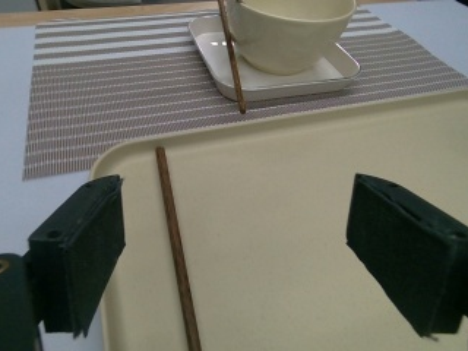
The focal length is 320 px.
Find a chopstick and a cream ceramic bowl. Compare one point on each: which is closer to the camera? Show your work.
Chopstick: pixel (187, 309), depth ≈ 16.2 cm
Cream ceramic bowl: pixel (284, 31), depth ≈ 26.2 cm
Compare the depths: 16.2 < 26.2
Answer: chopstick
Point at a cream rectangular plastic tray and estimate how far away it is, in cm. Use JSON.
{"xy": [288, 296], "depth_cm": 17.3}
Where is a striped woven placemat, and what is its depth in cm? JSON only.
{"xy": [123, 84], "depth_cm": 29.9}
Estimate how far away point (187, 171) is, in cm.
22.8
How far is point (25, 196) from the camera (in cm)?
20.7
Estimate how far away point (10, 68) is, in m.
0.308
